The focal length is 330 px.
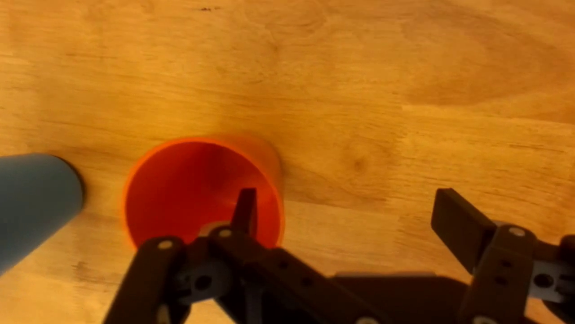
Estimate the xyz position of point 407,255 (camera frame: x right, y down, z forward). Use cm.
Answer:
(8.5, 6.6, 23.6)

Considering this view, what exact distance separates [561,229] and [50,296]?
39.1 centimetres

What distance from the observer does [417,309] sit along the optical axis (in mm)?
83

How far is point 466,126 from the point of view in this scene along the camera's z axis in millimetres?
211

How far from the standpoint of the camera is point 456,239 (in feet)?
0.464

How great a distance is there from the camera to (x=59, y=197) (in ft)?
0.721

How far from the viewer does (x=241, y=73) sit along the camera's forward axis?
216mm

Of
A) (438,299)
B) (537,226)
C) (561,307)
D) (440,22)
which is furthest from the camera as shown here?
(537,226)

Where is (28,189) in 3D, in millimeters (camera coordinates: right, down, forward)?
(-154, 15, 195)

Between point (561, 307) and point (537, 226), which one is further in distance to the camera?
point (537, 226)

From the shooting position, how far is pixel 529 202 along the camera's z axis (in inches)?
8.61

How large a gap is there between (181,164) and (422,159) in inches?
6.13

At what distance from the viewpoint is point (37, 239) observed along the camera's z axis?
0.670ft

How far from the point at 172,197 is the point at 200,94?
72 millimetres

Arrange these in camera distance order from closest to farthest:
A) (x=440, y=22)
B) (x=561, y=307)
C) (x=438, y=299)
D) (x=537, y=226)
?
1. (x=438, y=299)
2. (x=561, y=307)
3. (x=440, y=22)
4. (x=537, y=226)

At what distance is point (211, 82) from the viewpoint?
219 millimetres

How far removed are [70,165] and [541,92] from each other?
0.322 m

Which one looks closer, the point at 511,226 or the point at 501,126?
the point at 511,226

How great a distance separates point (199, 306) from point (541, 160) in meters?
0.265

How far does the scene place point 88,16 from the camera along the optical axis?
0.216 metres

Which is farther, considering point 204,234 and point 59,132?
point 59,132

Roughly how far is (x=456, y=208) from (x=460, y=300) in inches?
2.52

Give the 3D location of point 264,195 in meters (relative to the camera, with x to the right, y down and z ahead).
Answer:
(-0.017, 0.023, 0.232)
